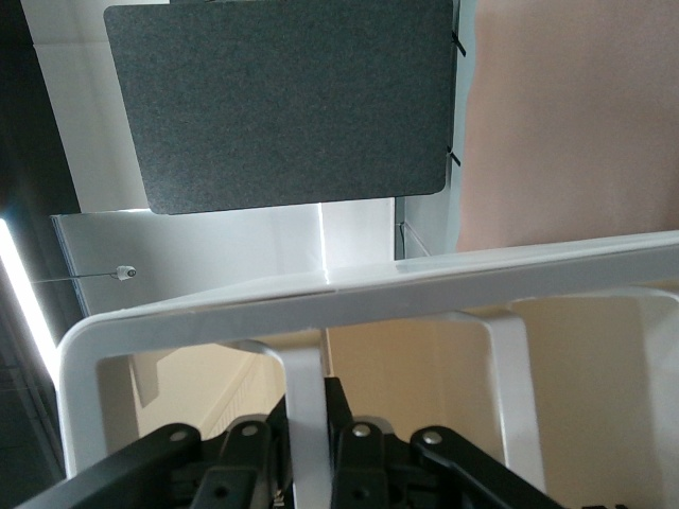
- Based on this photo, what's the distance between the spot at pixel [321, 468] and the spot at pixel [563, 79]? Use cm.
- 36.3 cm
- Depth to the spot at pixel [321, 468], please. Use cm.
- 12.2 cm
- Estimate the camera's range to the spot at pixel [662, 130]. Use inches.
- 10.0 in
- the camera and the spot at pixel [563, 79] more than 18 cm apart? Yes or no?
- yes
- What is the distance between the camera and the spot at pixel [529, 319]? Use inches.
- 7.5 in
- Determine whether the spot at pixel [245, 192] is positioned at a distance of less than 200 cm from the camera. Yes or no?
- no
